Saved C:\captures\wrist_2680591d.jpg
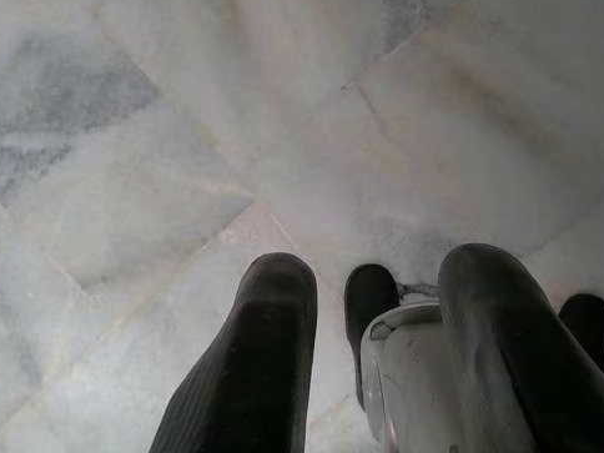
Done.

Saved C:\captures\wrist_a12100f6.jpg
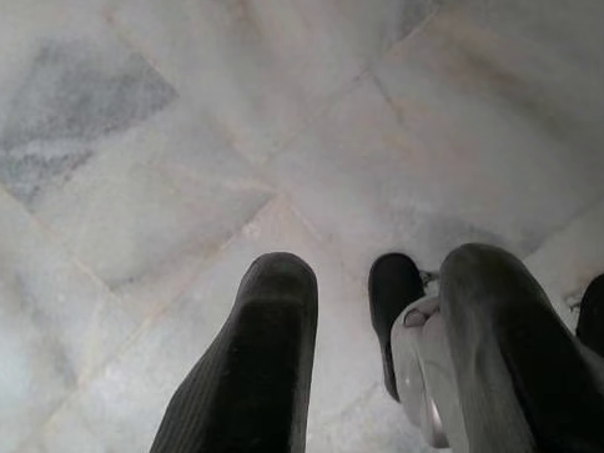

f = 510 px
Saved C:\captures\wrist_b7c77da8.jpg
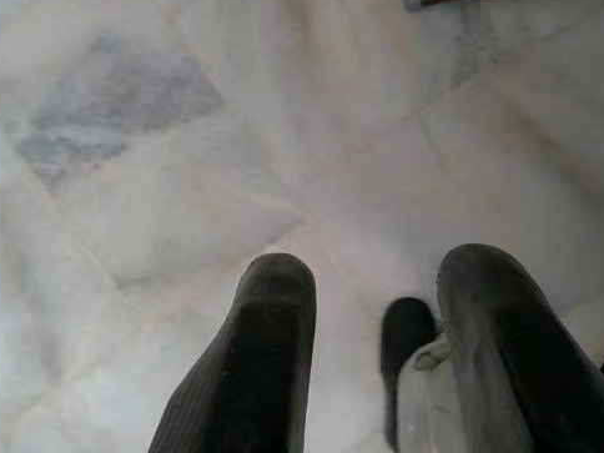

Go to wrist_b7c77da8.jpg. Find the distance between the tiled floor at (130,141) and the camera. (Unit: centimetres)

Somewhere near 65.1 cm.

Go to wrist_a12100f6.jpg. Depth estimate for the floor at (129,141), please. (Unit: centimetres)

I'd estimate 65.8 cm.

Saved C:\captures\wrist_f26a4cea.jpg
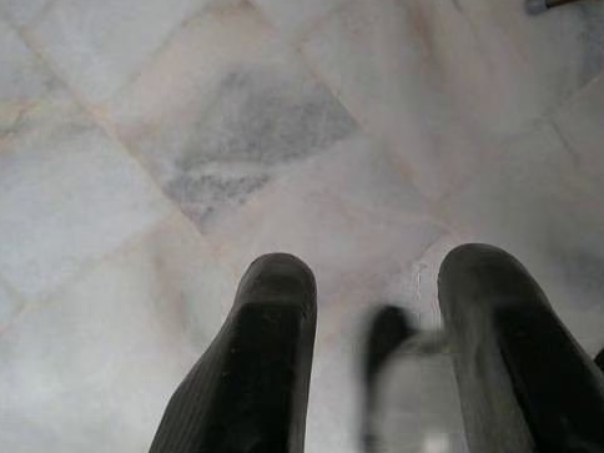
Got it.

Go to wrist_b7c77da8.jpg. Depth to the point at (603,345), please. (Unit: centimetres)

59.4 cm, roughly.

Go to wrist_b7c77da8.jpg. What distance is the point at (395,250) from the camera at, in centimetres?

62.0 cm.

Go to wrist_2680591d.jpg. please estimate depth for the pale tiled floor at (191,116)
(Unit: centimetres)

Its depth is about 64.8 cm.

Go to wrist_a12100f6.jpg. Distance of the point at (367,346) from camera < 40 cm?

no

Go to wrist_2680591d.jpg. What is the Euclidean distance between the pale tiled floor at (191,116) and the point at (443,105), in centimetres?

~31.5 cm

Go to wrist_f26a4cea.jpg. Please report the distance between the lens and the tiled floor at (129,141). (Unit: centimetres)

Roughly 66.7 cm from the viewpoint.

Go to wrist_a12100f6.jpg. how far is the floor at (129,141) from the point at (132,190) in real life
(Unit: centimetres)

I get 6.1 cm.

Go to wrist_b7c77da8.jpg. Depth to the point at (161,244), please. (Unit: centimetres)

That's 63.8 cm.

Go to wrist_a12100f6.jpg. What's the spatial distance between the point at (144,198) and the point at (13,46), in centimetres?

Best guess: 24.7 cm.

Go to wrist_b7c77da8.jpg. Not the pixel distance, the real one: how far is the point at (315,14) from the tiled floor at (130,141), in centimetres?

~28.1 cm

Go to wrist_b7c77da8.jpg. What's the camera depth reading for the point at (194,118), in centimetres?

It's about 64.8 cm away.

